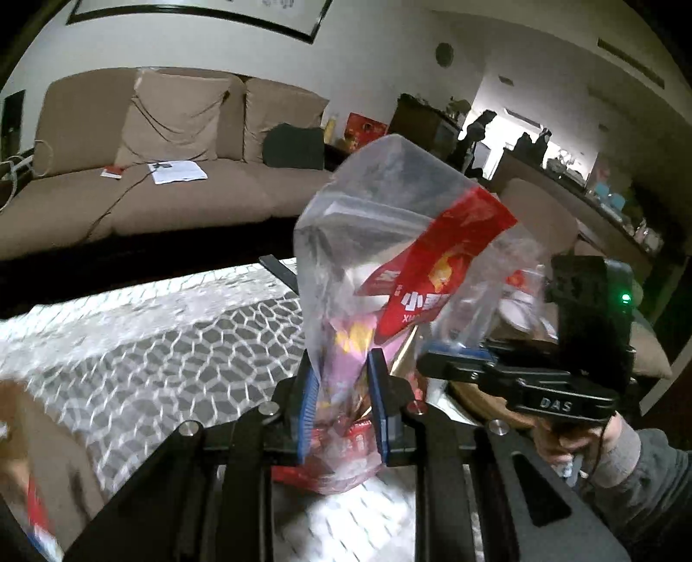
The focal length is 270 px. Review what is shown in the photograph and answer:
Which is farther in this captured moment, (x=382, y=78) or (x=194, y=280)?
(x=382, y=78)

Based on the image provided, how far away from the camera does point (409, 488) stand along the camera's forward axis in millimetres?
236

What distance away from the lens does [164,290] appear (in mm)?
356

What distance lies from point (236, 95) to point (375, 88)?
1.197 metres

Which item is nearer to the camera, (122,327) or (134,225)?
(122,327)

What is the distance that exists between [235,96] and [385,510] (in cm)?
164.0

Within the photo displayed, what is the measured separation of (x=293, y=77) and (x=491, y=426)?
1.909 m

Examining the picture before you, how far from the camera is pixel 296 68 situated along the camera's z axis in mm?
1255

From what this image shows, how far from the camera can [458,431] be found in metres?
0.068

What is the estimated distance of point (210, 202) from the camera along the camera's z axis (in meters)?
0.791

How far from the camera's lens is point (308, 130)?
1.348 metres

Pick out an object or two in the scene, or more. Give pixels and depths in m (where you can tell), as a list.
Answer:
- clear plastic zip bag (372, 225)
- table (173, 337): 0.301 m
- tall red snack packet (437, 277)
- pink packet (346, 346): 0.120 m
- beige sofa (152, 190): 0.657 m

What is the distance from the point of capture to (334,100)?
1575 millimetres

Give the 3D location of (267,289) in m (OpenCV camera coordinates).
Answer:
(-0.131, -0.001, 0.440)

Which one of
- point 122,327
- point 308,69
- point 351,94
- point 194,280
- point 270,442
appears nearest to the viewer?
point 270,442

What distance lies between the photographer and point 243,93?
1065 millimetres

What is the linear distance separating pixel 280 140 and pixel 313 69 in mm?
681

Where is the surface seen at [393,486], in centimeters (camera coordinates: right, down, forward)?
(5.4, 21.8, 23.5)
